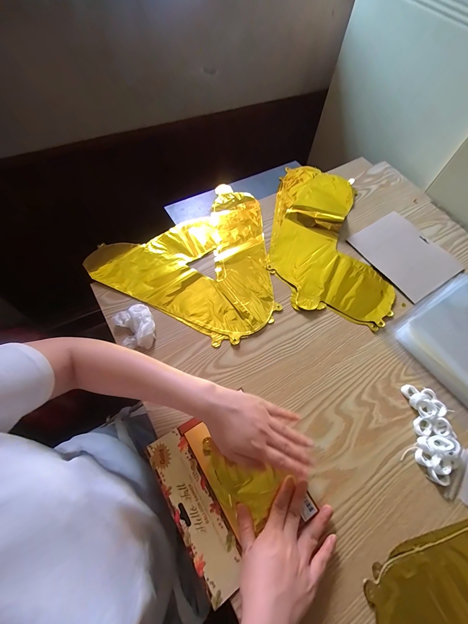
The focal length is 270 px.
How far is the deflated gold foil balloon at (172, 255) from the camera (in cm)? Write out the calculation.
Opposite edges: (95, 281), (256, 200)
Actual size ≈ 37.4 cm
Size in the image = √((256 - 95)² + (281 - 200)²) = 180 px
Distance from the camera = focal length · actual size / size in the image = 270 · 37.4 / 180 = 56.1 cm
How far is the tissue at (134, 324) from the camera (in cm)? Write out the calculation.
Opposite edges: (136, 303), (136, 349)
Actual size ≈ 7.6 cm
Size in the image = 349 - 303 = 46 px
Distance from the camera = focal length · actual size / size in the image = 270 · 7.6 / 46 = 44.6 cm
